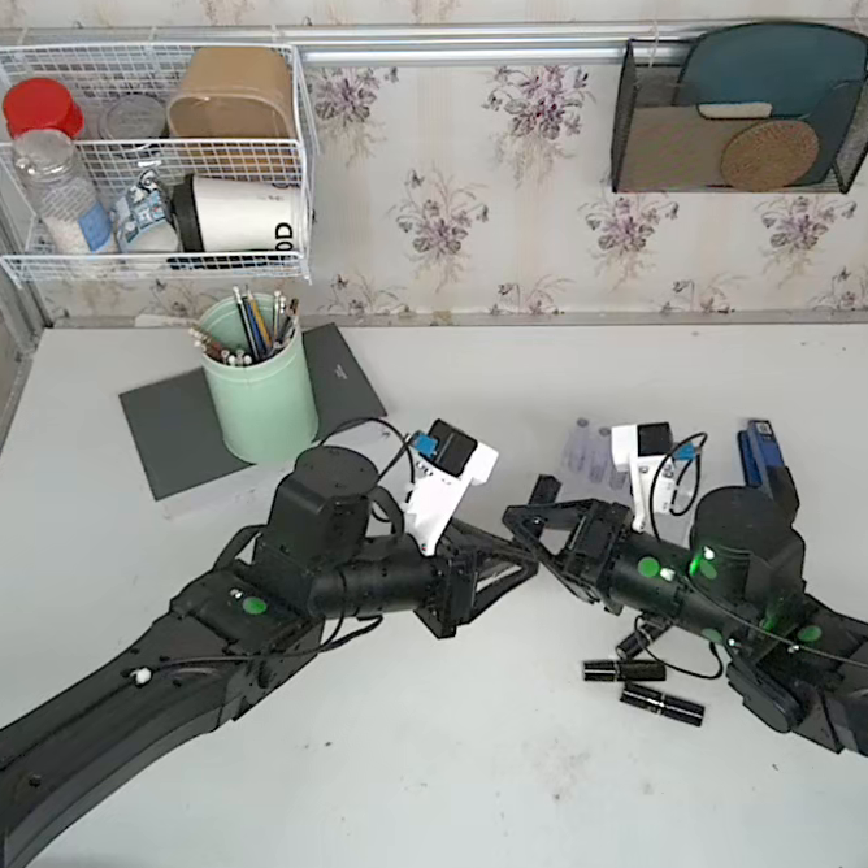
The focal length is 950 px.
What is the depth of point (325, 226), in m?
1.169
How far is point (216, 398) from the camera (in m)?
0.989
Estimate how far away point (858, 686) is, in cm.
58.0
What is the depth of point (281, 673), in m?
0.598
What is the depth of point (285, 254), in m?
0.962
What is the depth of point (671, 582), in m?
0.677
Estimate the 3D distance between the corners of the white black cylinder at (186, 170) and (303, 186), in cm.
11.6
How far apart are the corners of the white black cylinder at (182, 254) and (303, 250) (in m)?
0.119
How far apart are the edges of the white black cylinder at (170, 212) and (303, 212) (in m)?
0.128
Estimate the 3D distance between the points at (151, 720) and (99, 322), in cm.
85.0
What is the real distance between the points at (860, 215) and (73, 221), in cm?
89.9
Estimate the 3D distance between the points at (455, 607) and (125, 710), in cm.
25.8
